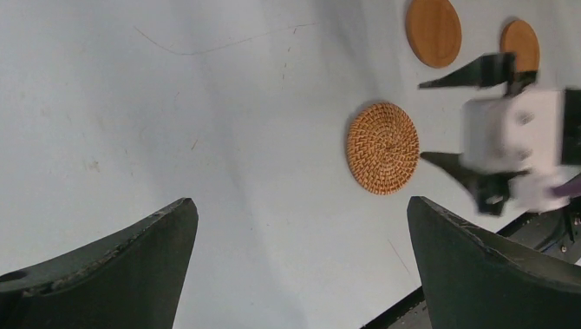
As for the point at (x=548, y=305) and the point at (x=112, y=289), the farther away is the point at (x=112, y=289).
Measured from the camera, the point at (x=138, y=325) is 9.9 centimetres away.
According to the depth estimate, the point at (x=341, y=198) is 37.5 centimetres from the camera.
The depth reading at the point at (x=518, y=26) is 51.3 centimetres.
